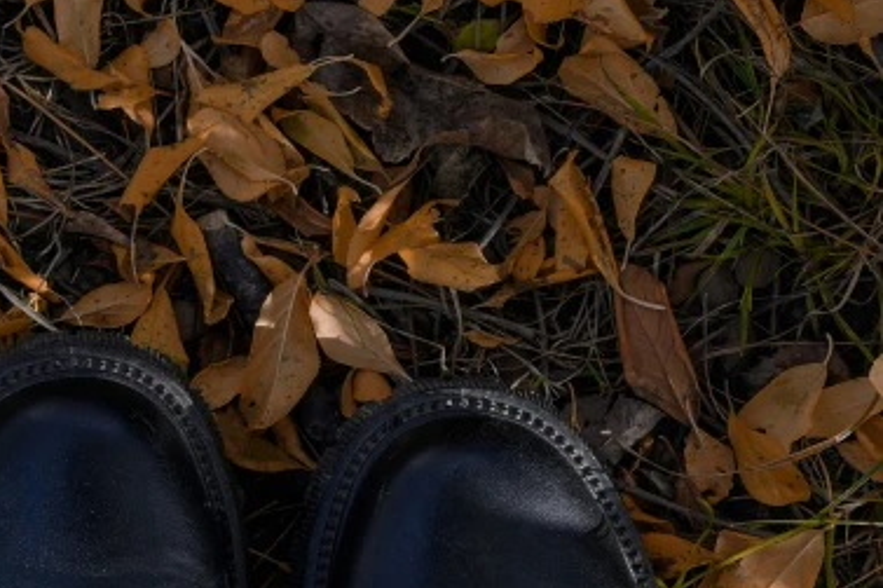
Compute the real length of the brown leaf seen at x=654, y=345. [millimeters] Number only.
49
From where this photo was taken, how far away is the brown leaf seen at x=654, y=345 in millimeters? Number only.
617
